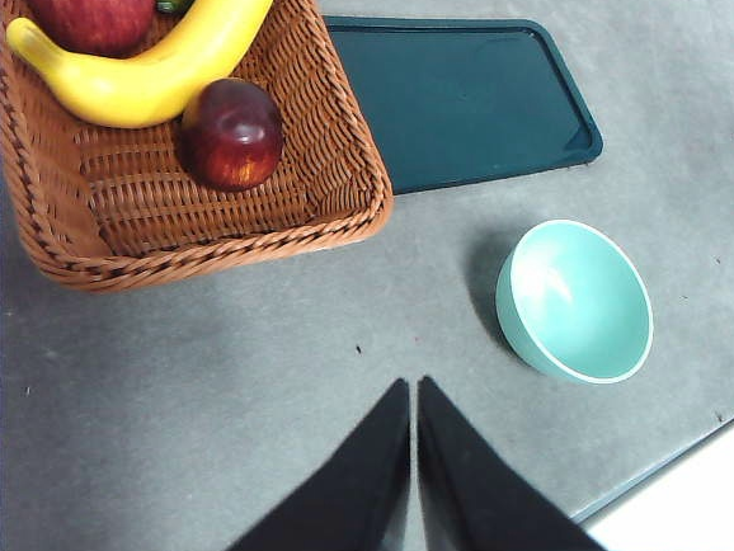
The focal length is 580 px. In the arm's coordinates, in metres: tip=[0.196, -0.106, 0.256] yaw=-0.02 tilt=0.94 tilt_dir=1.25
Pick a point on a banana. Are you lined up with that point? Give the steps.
Banana: pixel (164, 59)
Going straight down, the gripper lands at: (256, 515)
Error right in the image ≈ -0.094 m
Error up in the image ≈ 0.238 m
Image right, in the arm's axes = (cos(yaw), sin(yaw)) = (cos(-0.02), sin(-0.02)) = (1.000, -0.020)
Image up, in the arm's axes = (-sin(yaw), cos(yaw)) = (0.020, 1.000)
Move = error right × image right + error up × image up = -0.094 × (1.000, -0.020) + 0.238 × (0.020, 1.000) = (-0.089, 0.240) m
Target = tip + move = (0.196, -0.106) + (-0.089, 0.240) = (0.107, 0.134) m
Length of the move = √((-0.089)² + 0.240²) = 0.256 m
Lined up (within 0.02 m)? 0.256 ≥ 0.02, so no
